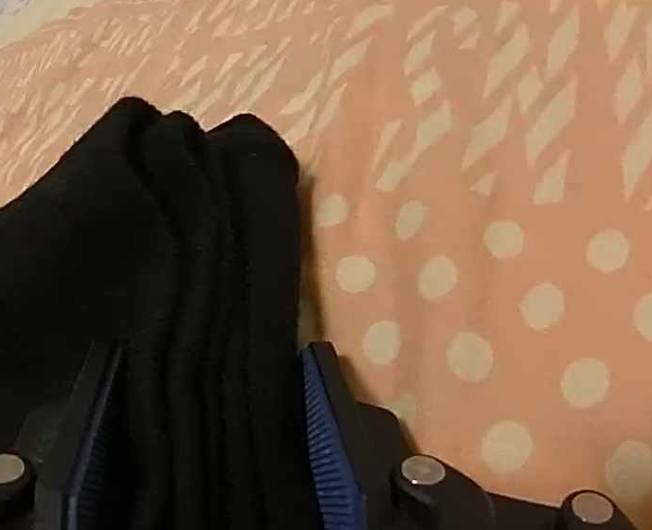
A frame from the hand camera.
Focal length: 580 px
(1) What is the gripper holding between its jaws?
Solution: Folded black cloth
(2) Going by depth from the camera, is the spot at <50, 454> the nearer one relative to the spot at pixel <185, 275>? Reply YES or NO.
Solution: YES
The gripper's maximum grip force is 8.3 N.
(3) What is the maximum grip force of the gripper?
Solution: The gripper's maximum grip force is 8.3 N.
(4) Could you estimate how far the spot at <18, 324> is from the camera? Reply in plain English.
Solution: The depth of the spot at <18, 324> is 5.1 in.
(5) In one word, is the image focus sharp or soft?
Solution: Soft
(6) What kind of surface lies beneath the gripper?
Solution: A peach-coloured fabric with pale dots and slanted shapes lies beneath the gripper.
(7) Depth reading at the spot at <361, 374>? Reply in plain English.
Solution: The spot at <361, 374> has a depth from the camera of 4.5 in.
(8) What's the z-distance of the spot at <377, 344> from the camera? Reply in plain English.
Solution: The range from the camera to the spot at <377, 344> is 4.5 in.
